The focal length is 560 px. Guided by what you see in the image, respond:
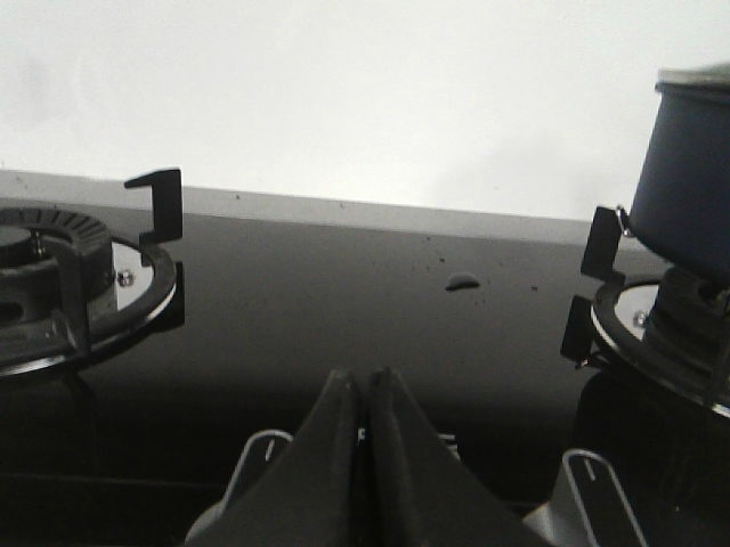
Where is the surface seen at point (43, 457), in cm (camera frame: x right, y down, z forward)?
(-12.1, 7.8, 21.4)

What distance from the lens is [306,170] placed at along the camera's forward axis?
55.3 cm

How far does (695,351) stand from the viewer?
0.996ft

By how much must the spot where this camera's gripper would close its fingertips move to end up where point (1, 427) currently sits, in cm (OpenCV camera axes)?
(-14.5, 3.8, 11.0)

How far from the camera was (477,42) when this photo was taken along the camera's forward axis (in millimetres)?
515

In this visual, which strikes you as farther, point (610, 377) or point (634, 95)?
point (634, 95)

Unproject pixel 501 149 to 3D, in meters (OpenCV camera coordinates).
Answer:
(0.133, -0.099, 0.552)

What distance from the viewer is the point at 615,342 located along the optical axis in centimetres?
32.5

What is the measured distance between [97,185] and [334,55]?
250mm

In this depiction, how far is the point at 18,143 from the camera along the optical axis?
1.755ft

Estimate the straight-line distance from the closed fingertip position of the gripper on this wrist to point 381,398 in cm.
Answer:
2.0

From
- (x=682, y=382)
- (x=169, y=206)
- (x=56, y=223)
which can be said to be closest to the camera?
(x=682, y=382)

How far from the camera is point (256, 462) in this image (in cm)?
16.3

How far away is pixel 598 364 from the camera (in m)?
0.312

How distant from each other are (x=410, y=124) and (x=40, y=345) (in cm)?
37.6

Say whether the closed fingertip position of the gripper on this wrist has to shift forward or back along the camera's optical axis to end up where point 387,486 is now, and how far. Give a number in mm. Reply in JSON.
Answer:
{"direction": "back", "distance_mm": 36}

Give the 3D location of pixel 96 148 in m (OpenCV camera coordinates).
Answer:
(-0.256, -0.097, 0.538)

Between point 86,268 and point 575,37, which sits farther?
point 575,37

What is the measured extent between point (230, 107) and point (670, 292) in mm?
395

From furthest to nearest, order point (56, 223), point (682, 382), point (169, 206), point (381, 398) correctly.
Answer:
point (169, 206)
point (56, 223)
point (682, 382)
point (381, 398)

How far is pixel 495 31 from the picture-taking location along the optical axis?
0.512 meters

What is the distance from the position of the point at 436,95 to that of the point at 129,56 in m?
0.280

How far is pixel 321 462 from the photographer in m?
0.078

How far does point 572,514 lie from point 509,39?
0.453 metres

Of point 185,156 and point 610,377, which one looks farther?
point 185,156

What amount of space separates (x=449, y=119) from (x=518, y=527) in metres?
0.504

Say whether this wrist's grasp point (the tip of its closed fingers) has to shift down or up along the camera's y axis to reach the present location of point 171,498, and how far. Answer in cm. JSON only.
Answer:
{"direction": "down", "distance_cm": 5.4}
